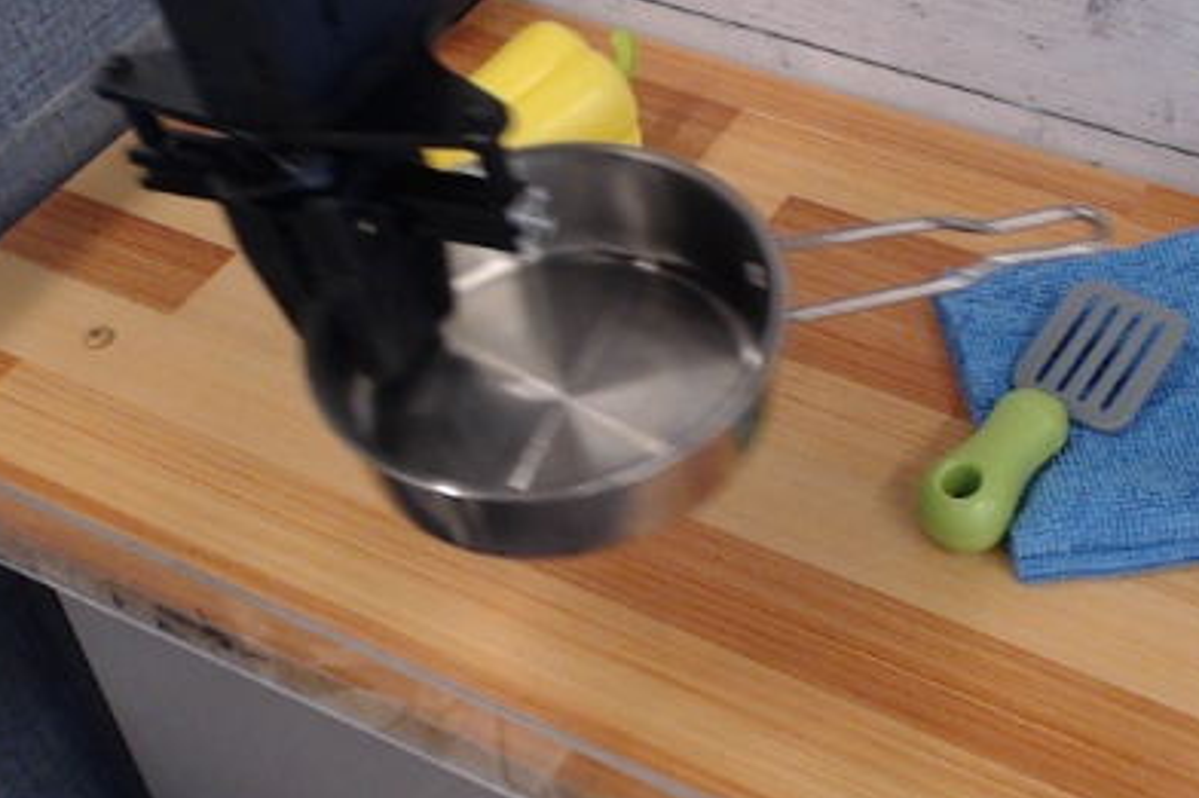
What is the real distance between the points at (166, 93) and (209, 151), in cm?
1.9
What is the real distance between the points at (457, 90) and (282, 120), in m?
0.034
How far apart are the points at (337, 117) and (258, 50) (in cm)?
2.0
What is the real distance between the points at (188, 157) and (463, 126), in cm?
8.0
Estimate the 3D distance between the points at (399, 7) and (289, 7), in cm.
3.2
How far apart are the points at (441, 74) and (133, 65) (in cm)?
7.5
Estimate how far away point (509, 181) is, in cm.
35.6
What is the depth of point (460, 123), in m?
0.348
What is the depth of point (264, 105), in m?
0.355
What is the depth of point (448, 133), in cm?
34.6
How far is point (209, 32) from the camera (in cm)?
34.8
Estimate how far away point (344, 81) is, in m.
0.360
